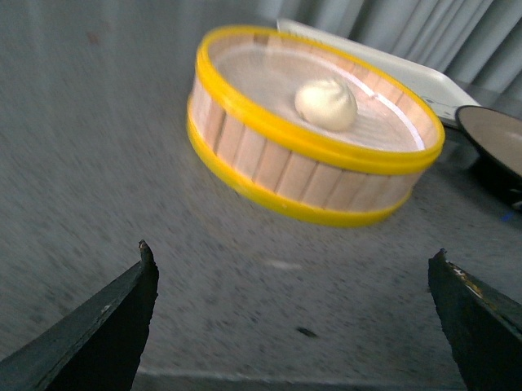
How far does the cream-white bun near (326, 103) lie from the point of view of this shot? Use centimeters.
27 centimeters
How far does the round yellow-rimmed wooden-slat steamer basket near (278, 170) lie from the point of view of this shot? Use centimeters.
21 centimeters
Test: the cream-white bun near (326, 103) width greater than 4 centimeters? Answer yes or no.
Yes
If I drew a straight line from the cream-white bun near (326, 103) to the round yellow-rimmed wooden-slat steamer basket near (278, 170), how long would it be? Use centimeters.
10 centimeters
